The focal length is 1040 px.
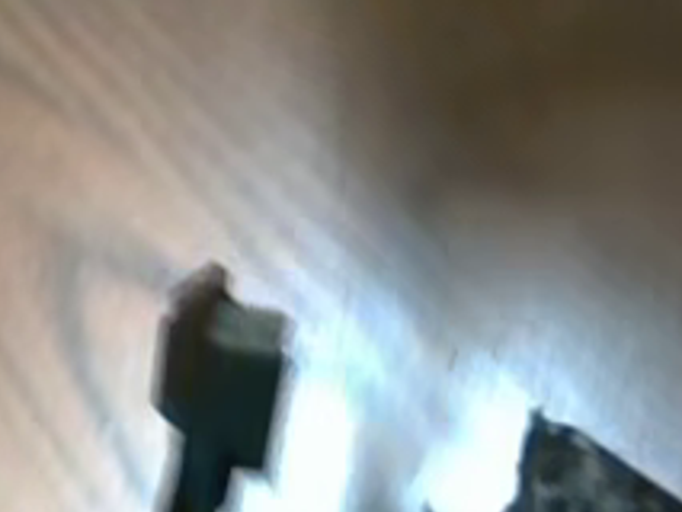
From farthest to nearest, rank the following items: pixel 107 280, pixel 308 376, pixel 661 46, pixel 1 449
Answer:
pixel 1 449 → pixel 107 280 → pixel 308 376 → pixel 661 46

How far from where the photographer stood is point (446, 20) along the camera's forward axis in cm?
24.0

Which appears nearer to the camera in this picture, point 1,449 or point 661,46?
point 661,46

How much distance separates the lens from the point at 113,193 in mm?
288

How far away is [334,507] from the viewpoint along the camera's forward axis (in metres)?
0.260

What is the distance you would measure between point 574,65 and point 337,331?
3.21 inches

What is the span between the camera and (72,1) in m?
0.293

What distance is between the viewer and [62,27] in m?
0.295

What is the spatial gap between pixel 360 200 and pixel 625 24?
0.228ft

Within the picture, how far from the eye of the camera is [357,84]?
251mm

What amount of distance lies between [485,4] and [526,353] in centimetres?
7.6

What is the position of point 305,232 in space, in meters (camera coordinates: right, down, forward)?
(-0.009, -0.006, 0.260)

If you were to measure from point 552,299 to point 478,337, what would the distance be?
1.8 centimetres

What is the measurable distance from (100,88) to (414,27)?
0.097 m

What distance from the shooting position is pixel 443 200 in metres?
0.243

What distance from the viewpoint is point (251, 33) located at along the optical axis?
0.264m

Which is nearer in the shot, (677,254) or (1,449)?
(677,254)

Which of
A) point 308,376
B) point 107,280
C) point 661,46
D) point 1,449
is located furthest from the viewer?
point 1,449

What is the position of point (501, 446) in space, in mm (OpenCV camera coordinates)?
(33, 41, 240)

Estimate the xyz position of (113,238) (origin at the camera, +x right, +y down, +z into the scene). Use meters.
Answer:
(-0.064, -0.005, 0.289)

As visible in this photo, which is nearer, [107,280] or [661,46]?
[661,46]

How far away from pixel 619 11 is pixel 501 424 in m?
0.090

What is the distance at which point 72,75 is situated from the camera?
0.294 metres
